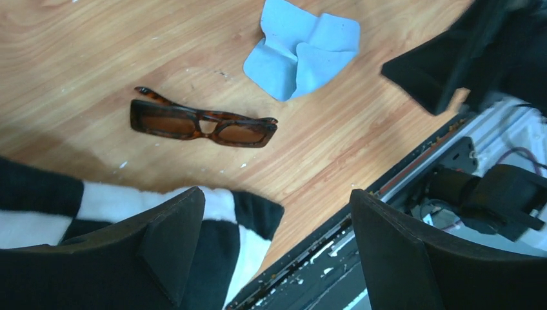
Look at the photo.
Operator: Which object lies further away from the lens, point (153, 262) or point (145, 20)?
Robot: point (145, 20)
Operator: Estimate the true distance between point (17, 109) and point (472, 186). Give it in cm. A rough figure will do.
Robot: 52
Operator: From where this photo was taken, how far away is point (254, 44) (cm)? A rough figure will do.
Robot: 31
